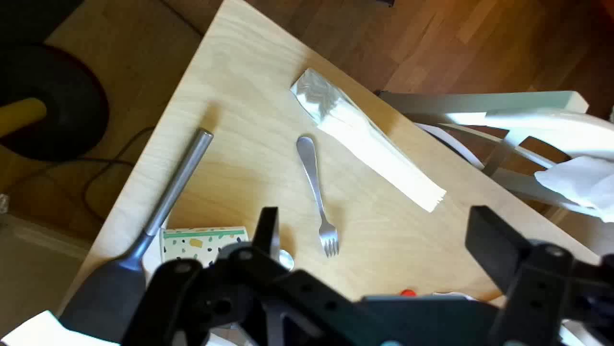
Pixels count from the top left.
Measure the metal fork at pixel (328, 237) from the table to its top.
1.9 cm
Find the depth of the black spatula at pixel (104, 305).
48.9 cm
